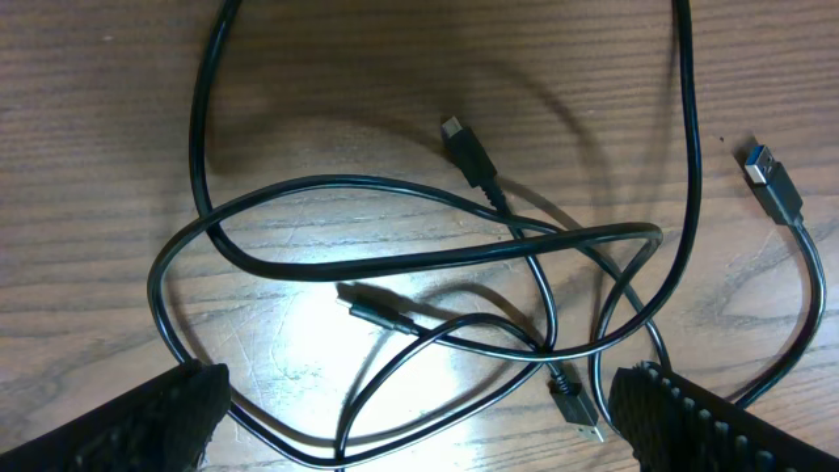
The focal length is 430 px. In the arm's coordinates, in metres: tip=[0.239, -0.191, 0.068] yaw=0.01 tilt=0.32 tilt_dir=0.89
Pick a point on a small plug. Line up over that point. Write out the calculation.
Small plug: pixel (374, 312)
Going straight down, the gripper lands at: (380, 281)
Error right in the image: about -0.003 m
Error up in the image: about -0.012 m
Image right, in the arm's axes = (cos(yaw), sin(yaw)) = (cos(0.01), sin(0.01)) = (1.000, 0.010)
Image up, in the arm's axes = (-sin(yaw), cos(yaw)) = (-0.010, 1.000)
Move = error right * image right + error up * image up = -0.003 * (1.000, 0.010) + (-0.012) * (-0.010, 1.000) = (-0.003, -0.012) m
Target = tip + move = (0.239, -0.191) + (-0.003, -0.012) = (0.236, -0.203) m
Distance to move = sqrt((-0.003)^2 + (-0.012)^2) = 0.012 m
Lined up before the move (within 0.02 m)? 0.012 < 0.02, so yes
